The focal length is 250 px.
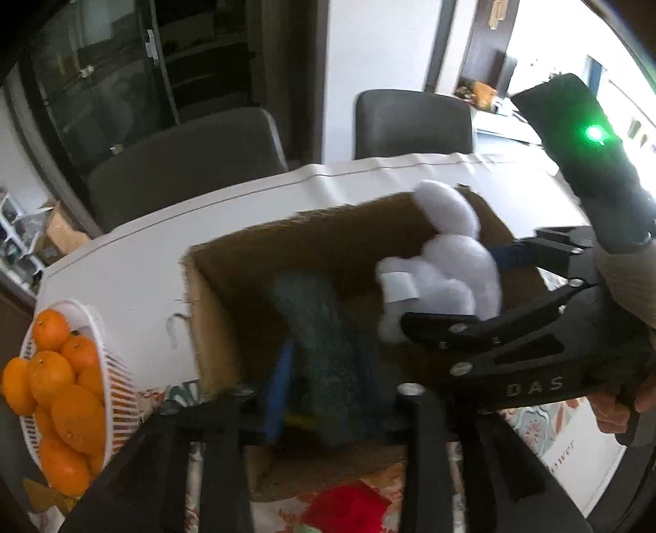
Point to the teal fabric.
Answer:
[323,328]

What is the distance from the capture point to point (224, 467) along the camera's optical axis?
0.049 meters

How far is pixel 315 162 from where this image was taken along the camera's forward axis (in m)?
1.364

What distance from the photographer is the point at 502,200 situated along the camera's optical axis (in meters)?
0.433

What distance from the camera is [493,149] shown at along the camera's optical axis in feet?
6.297

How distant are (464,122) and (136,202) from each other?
780 millimetres

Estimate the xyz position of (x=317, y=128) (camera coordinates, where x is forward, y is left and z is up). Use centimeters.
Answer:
(117.1, 3.8, 79.5)

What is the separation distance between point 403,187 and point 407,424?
425 mm

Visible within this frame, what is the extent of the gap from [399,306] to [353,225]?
7.8cm

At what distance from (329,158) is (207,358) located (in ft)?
4.814

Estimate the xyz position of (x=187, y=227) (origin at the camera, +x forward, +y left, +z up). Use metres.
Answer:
(0.358, 0.222, 0.083)

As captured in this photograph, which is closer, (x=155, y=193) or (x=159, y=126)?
(x=155, y=193)

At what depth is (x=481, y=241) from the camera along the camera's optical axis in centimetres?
18.3

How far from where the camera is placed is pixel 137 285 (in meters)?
0.303

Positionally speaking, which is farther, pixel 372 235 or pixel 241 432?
pixel 372 235

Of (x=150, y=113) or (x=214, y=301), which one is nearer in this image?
(x=214, y=301)

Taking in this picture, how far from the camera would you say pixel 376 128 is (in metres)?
0.452

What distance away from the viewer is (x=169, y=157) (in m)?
0.329
